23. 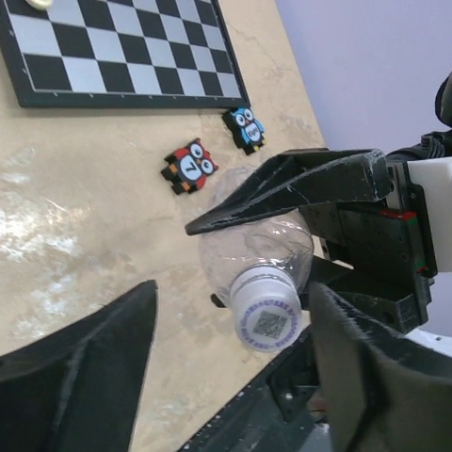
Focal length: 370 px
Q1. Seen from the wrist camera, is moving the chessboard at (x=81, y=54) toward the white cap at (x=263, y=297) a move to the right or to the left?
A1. right

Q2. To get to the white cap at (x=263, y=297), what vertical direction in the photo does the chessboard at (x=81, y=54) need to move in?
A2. down

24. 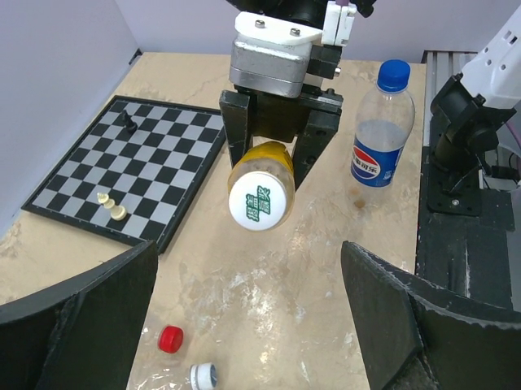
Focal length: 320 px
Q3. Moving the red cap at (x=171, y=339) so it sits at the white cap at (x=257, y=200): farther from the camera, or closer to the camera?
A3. closer

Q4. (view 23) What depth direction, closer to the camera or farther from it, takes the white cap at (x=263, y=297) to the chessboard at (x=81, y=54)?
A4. farther

